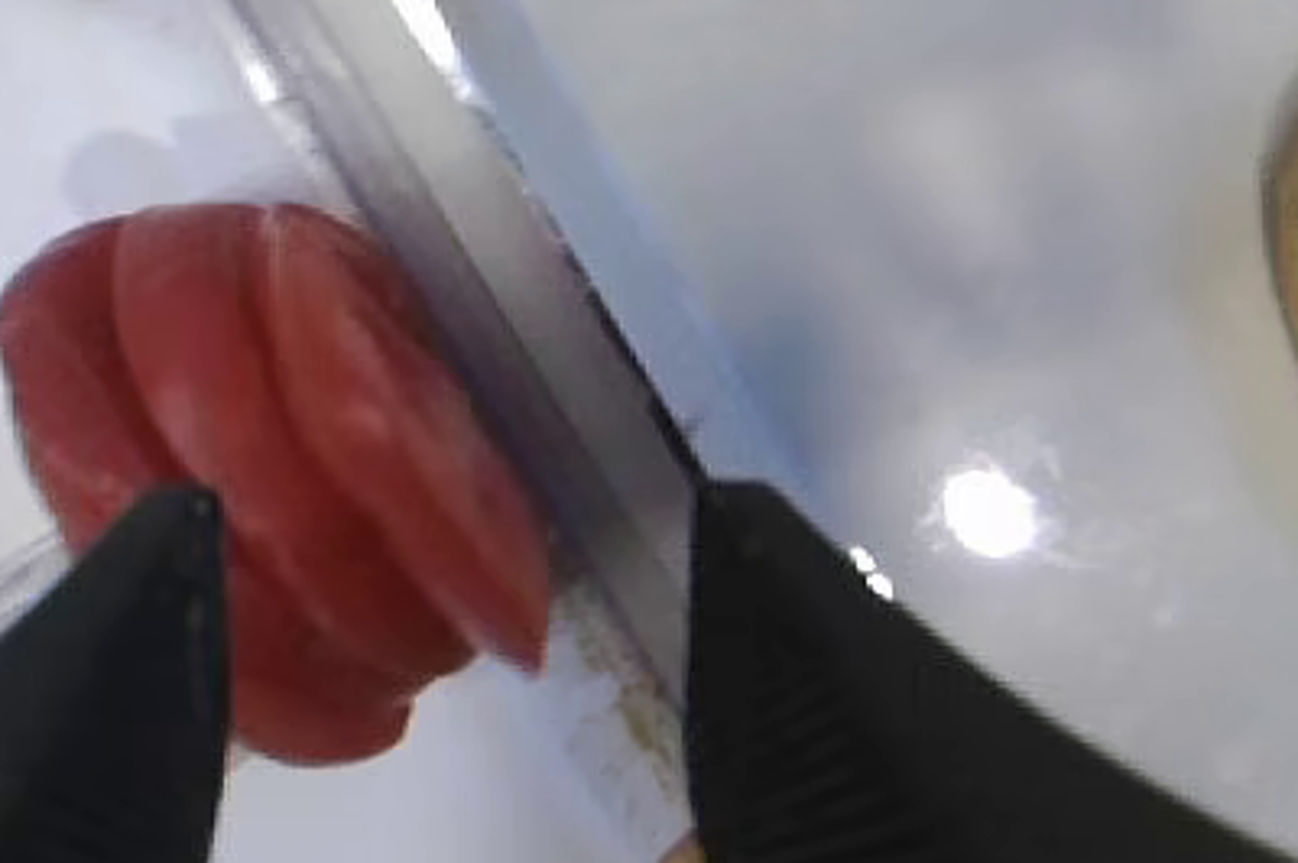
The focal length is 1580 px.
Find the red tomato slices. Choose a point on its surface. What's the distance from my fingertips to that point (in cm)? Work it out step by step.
Where the fingertips would meet: pixel (461, 601), depth: about 12.1 cm
Red tomato slices: pixel (267, 452), depth: about 20.7 cm
Forward = object depth - fingertip depth = 20.7 - 12.1 = 8.6 cm
Right of the fingertips: about -2.5 cm
Down from the fingertips: about 0.0 cm
Straight-line distance = sqrt(forward^2 + right^2 + down^2) = sqrt(8.6^2 + (-2.5)^2 + 0.0^2) = 9.0 cm
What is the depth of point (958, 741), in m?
0.080
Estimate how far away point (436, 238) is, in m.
0.253
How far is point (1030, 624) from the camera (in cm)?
24.2
